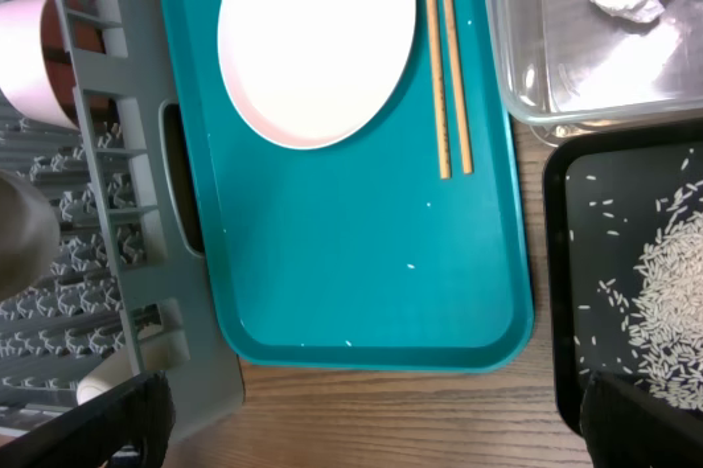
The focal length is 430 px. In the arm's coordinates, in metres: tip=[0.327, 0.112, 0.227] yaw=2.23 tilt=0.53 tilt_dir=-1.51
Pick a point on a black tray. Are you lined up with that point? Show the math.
Black tray: at (633, 164)
Spot straight below the gripper: (517, 247)
Error right in the picture ~ 0.065 m
Error up in the picture ~ 0.055 m
Picture right, in the arm's axes = (cos(yaw), sin(yaw)) = (cos(2.23), sin(2.23)) = (-0.612, 0.790)
Picture up, in the arm's axes = (-sin(yaw), cos(yaw)) = (-0.790, -0.612)
Move = error right * picture right + error up * picture up = 0.065 * (-0.612, 0.790) + 0.055 * (-0.790, -0.612) = (-0.083, 0.018) m
Goal = tip + move = (0.327, 0.112) + (-0.083, 0.018) = (0.244, 0.130) m
Length of the move = sqrt((-0.083)**2 + 0.018**2) = 0.085 m
Lined up (within 0.02 m)? 0.085 >= 0.02, so no
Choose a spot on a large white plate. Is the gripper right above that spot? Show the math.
Large white plate: at (313, 53)
Spot straight below the gripper: (517, 247)
Error right in the picture ~ -0.171 m
Error up in the picture ~ 0.148 m
Picture right, in the arm's axes = (cos(yaw), sin(yaw)) = (cos(2.23), sin(2.23)) = (-0.612, 0.790)
Picture up, in the arm's axes = (-sin(yaw), cos(yaw)) = (-0.790, -0.612)
Move = error right * picture right + error up * picture up = -0.171 * (-0.612, 0.790) + 0.148 * (-0.790, -0.612) = (-0.012, -0.226) m
Goal = tip + move = (0.327, 0.112) + (-0.012, -0.226) = (0.315, -0.114) m
Length of the move = sqrt((-0.012)**2 + (-0.226)**2) = 0.226 m
Lined up (within 0.02 m)? 0.226 >= 0.02, so no
